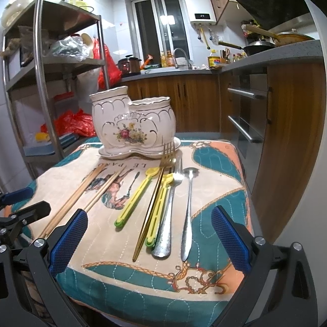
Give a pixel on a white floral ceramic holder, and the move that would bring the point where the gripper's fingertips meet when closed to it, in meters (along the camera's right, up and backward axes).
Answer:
(132, 126), offset (-0.046, 0.108, -0.149)

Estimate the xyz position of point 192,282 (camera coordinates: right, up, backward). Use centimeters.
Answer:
(2.8, -10.3, -10.5)

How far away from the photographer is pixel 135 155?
33.8 centimetres

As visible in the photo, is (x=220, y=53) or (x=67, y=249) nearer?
(x=67, y=249)

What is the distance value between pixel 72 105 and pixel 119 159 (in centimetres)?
79.2

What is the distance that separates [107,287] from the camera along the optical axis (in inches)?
3.98

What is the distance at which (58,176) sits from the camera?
0.287 m

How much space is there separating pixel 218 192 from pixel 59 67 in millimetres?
844

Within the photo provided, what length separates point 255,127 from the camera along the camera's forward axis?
655mm

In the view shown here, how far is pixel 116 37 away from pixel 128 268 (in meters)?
2.401

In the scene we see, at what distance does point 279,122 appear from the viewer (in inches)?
16.44

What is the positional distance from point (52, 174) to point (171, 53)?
2.221 meters

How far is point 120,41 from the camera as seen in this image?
1.568m

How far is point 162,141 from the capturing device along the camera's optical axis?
287mm

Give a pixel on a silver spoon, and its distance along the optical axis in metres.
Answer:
(187, 208), 0.186 metres

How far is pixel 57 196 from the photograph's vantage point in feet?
0.731

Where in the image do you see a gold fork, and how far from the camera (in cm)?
(150, 206), 19.4 cm

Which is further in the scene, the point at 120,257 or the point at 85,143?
the point at 85,143

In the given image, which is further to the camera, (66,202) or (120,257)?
(66,202)

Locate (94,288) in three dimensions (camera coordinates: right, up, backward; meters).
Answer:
(-0.061, -0.117, -0.098)
